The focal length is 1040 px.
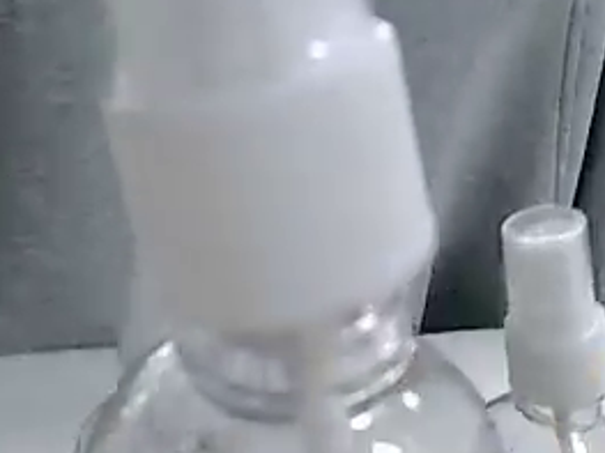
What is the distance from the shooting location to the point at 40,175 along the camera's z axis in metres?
0.42

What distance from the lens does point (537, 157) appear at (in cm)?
52.4

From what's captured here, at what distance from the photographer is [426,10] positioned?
461 mm

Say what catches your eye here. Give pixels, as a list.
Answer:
- bottle [265,421]

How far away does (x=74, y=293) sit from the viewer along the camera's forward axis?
452 millimetres

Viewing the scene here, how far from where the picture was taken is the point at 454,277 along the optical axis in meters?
0.55

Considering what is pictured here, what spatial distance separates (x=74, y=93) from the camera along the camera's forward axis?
0.42 metres
